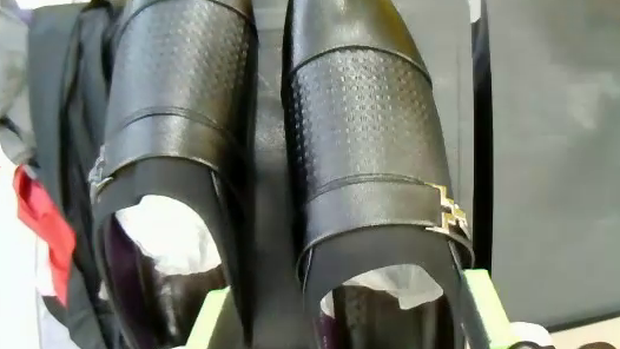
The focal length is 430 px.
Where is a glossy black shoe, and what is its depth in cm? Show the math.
Location: (368, 165)
Edge pixels: (296, 207), (447, 193)
Span in pixels = √((447 - 296)² + (207 - 193)²) = 152 px
Actual span ≈ 6.9 cm
Depth = focal length × actual span / span in pixels = 430 × 6.9 / 152 = 19.5 cm
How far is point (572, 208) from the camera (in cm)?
27.3
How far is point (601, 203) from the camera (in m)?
0.274
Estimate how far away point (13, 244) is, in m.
1.214
